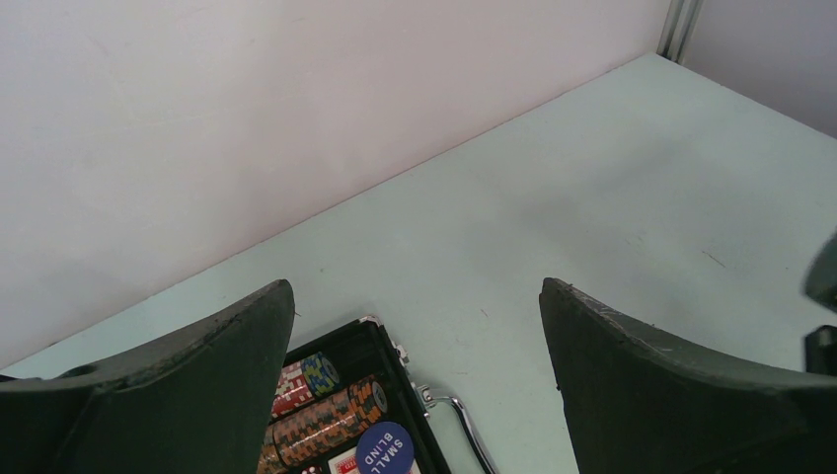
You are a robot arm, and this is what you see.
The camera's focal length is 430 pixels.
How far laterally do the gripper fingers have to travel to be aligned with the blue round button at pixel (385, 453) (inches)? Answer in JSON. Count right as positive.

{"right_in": -1.0}

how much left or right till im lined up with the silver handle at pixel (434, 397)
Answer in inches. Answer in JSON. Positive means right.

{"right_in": 0.6}

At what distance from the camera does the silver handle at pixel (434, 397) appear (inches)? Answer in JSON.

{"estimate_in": 15.0}

